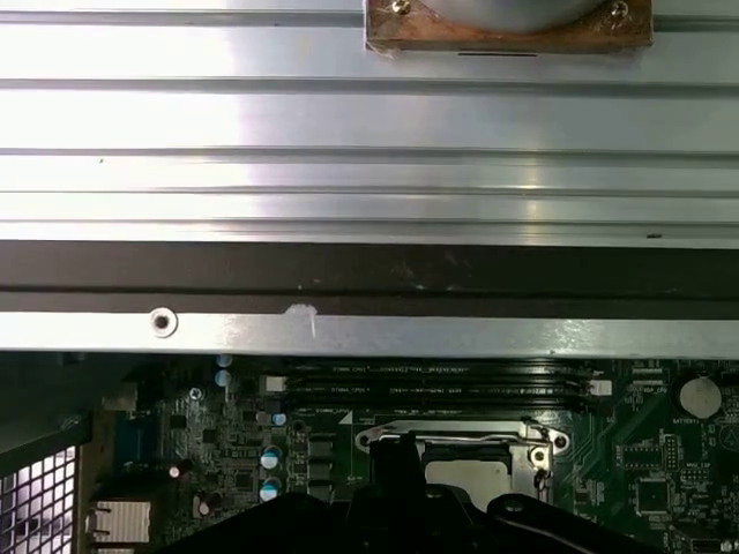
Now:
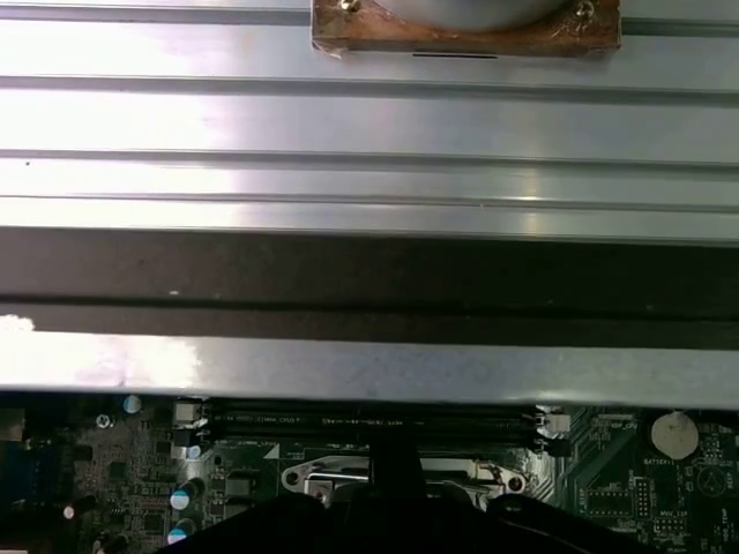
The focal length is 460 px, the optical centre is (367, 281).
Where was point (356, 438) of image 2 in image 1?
[421, 404]
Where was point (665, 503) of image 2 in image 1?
[691, 456]
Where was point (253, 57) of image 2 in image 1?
[310, 57]
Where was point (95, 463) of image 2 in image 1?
[189, 430]
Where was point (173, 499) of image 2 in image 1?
[264, 459]
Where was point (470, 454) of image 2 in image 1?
[522, 416]
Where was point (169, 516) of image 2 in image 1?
[257, 475]
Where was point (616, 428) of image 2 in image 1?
[648, 393]
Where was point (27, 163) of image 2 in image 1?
[101, 160]
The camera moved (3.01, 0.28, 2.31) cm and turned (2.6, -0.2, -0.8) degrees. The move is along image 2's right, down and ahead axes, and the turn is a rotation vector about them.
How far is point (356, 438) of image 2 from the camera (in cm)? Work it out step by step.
Same point in image 1: (421, 404)
Lens distortion: small
Corrected for the turn = (421, 404) rotated by (-2.6, 0.2, 0.8) degrees = (421, 427)
Parallax in x = 421 - 356 = 65 px
Pixels from centre = 421 - 367 = 54 px
Depth = (focal length · move right - pixels from centre · move ahead) / parallax = (460 · 3.01 - 54 · 2.31) / 65 = (1384.6 - 124.74) / 65 = 1259.86 / 65 = 19.4 cm
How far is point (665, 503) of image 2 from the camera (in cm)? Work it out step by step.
Same point in image 1: (691, 456)
Lens distortion: small
Corrected for the turn = (691, 456) rotated by (-2.6, 0.2, 0.8) degrees = (697, 485)
Parallax in x = 697 - 665 = 32 px
Pixels from centre = 697 - 367 = 330 px
Depth = (focal length · move right - pixels from centre · move ahead) / parallax = (460 · 3.01 - 330 · 2.31) / 32 = (1384.6 - 762.3) / 32 = 622.3 / 32 = 19.4 cm
